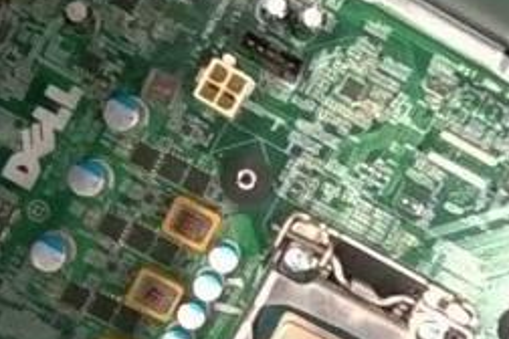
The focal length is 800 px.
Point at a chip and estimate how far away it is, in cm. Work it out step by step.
Pixel: (190, 222)
Edges: (167, 212), (214, 235)
Apparent size = sqrt((214 - 167)^2 + (235 - 212)^2) = 52 px
True size: about 1.2 cm
Depth = focal length * true size / apparent size = 800 * 1.2 / 52 = 18.5 cm
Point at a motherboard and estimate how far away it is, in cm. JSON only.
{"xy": [231, 247], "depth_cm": 18.4}
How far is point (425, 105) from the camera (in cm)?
18.9
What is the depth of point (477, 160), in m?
0.190
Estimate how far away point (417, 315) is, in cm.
18.9
